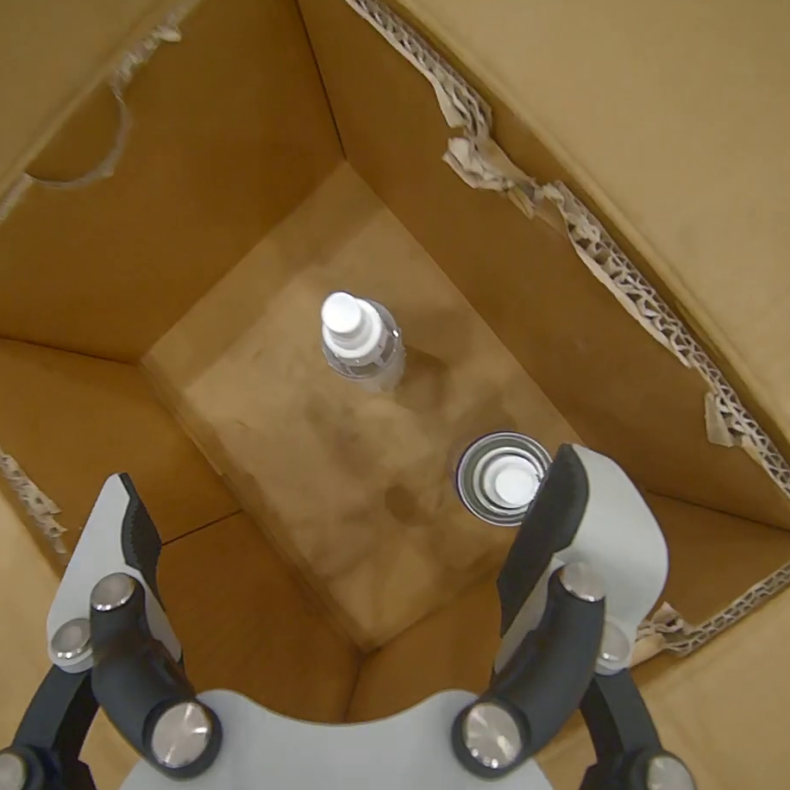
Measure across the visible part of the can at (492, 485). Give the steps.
Physical span ≈ 6.2 cm
Edge pixels: (477, 516), (519, 433)
Span in pixels = √((519 − 477)² + (516 − 433)²) = 93 px
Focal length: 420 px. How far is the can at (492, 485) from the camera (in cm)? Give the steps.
Depth = focal length × physical span / span in pixels = 420 × 6.2 / 93 = 28.0 cm
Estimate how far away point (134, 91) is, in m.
0.164
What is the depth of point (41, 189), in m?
0.173
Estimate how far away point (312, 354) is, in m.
0.300
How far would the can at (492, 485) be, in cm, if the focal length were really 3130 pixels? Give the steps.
Depth = focal length × physical span / span in pixels = 3130 × 6.2 / 93 = 208.7 cm
